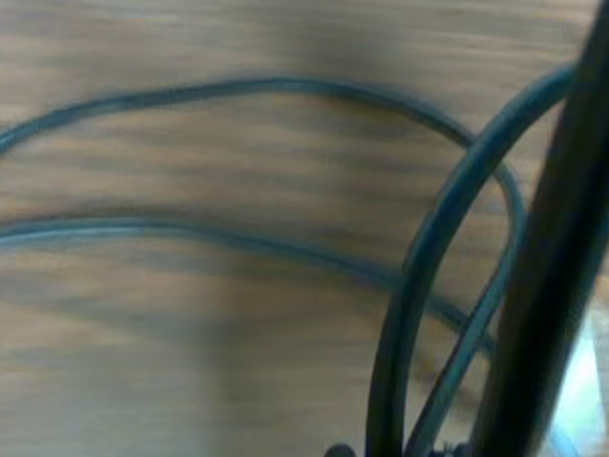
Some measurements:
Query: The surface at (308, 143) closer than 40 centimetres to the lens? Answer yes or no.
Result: Yes
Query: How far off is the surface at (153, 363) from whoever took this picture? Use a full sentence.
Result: The estimated depth of the surface at (153, 363) from the camera is 18.4 centimetres.
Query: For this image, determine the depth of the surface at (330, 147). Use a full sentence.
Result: Looking through the camera, the surface at (330, 147) is about 20.1 centimetres away.
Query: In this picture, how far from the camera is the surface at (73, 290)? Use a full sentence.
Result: In camera coordinates, the surface at (73, 290) has a depth of 19.0 centimetres.
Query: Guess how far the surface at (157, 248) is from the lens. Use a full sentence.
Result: The camera depth at the surface at (157, 248) is 19.3 centimetres.
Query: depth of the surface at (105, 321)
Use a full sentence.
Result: Relative to the camera, the surface at (105, 321) sits at a depth of 18.8 centimetres.
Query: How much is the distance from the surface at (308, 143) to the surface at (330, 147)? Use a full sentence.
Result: The Euclidean distance from the surface at (308, 143) to the surface at (330, 147) measures 0.7 centimetres.
